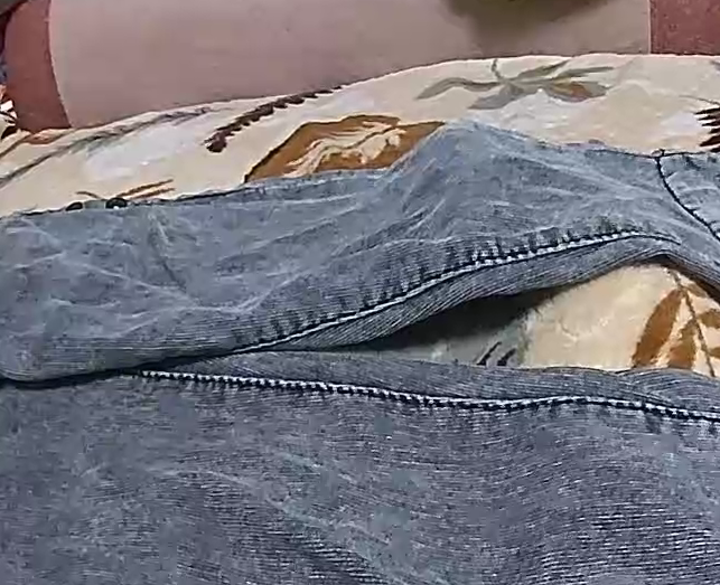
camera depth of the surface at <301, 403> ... 10.1 inches.
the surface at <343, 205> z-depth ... 14.8 inches.
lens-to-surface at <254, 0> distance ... 25.3 inches.
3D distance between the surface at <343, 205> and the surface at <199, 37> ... 15.4 inches.
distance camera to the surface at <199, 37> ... 26.1 inches.
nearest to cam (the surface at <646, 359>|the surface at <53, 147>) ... The surface at <646, 359>.
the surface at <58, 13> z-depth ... 26.8 inches.
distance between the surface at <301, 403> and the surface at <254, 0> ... 20.4 inches.
